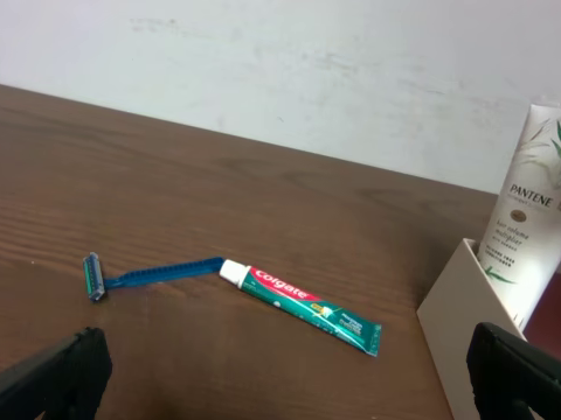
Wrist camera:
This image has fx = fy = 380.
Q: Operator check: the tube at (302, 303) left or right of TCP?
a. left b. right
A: b
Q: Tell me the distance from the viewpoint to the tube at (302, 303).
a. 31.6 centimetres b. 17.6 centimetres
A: a
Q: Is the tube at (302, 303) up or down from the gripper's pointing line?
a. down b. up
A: a
